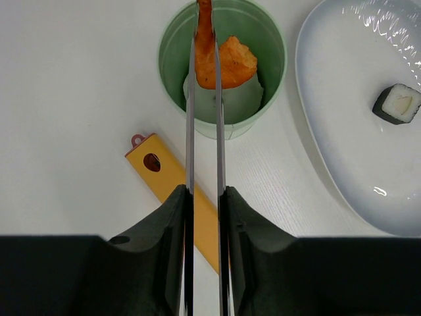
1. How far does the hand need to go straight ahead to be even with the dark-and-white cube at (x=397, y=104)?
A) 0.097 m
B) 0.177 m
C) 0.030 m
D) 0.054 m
B)
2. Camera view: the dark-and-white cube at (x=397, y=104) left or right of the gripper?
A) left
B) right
B)
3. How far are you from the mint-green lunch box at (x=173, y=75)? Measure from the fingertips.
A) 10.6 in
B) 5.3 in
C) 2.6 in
B)
